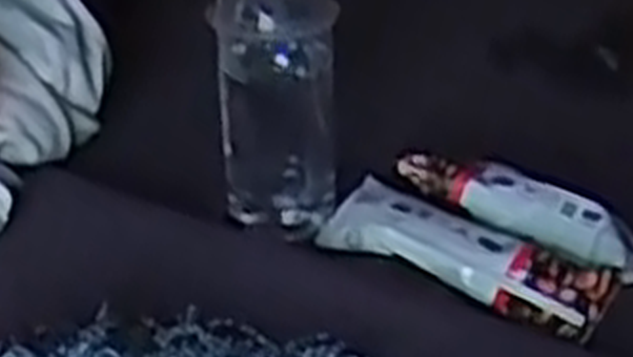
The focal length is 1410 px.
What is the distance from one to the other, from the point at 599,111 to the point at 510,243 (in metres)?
0.232

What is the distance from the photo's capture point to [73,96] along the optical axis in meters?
0.793

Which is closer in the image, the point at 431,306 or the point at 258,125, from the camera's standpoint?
the point at 431,306

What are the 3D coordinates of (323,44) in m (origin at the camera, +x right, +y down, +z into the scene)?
(0.003, -0.068, 0.718)

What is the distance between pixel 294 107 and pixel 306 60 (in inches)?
1.26

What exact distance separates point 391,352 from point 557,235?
132mm

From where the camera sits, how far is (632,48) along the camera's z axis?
34.14 inches

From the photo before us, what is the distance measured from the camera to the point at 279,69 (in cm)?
74.1

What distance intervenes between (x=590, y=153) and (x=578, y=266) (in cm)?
27.6

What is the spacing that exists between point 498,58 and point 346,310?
35.1cm

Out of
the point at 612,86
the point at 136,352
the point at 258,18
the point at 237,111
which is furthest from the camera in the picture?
the point at 612,86

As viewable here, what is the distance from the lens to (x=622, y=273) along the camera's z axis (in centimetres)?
68.6

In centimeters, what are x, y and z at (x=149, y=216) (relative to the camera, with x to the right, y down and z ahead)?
(-8.6, 2.0, 72.7)

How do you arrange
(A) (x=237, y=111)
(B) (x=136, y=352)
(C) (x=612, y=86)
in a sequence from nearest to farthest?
1. (B) (x=136, y=352)
2. (A) (x=237, y=111)
3. (C) (x=612, y=86)

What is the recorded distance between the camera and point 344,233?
73.9 cm

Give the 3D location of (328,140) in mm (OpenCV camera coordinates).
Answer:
(7, -21, 770)

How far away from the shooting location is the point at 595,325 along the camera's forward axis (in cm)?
66.1

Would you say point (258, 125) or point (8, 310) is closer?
point (8, 310)

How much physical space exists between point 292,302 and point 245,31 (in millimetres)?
133

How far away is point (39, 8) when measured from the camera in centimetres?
80.1

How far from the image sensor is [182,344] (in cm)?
63.1

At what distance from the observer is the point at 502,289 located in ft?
2.259

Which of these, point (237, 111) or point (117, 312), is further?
point (237, 111)
